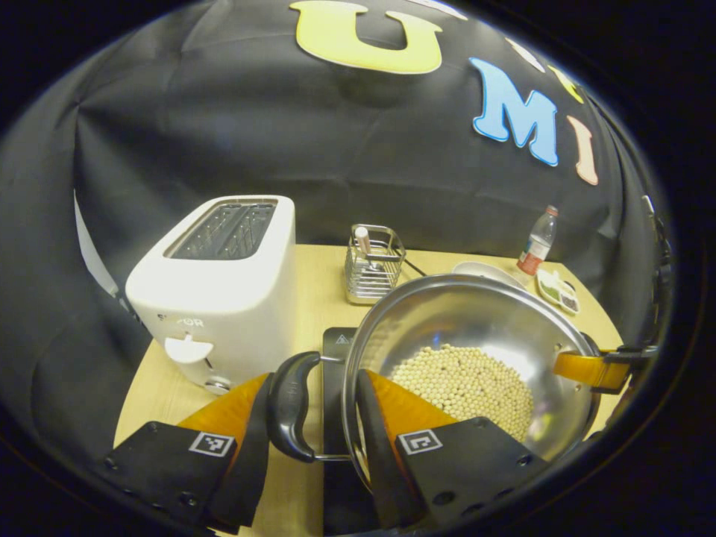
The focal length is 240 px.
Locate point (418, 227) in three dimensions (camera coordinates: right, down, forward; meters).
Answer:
(0.148, -0.111, 0.550)

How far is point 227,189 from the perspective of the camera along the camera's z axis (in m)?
0.410

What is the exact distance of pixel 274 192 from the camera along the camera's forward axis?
44.0 cm

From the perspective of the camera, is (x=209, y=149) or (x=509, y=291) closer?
(x=509, y=291)

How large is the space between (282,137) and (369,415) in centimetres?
47.3

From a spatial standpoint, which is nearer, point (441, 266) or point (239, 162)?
point (239, 162)

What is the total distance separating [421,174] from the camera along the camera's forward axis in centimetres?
46.6

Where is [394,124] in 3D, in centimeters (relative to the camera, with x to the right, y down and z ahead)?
(8.8, -32.0, 39.0)

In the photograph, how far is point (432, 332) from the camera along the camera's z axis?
0.242m

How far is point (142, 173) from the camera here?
12.35 inches

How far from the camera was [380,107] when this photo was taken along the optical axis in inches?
14.26

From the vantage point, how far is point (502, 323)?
0.246m

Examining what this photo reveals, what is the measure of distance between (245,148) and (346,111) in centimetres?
21.0

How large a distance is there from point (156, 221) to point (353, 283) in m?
0.478

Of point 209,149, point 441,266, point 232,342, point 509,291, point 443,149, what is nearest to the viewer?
point 232,342

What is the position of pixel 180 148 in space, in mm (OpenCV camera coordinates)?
(-339, -281, 318)

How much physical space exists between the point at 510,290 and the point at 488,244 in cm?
43.2

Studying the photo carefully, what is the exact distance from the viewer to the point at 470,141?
426 millimetres

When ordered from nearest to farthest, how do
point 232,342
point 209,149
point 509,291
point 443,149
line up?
point 232,342 < point 509,291 < point 209,149 < point 443,149

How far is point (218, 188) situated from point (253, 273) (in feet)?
1.271

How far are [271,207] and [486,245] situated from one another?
59.2 cm

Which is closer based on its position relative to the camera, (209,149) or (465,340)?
(465,340)

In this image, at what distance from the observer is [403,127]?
1.301ft
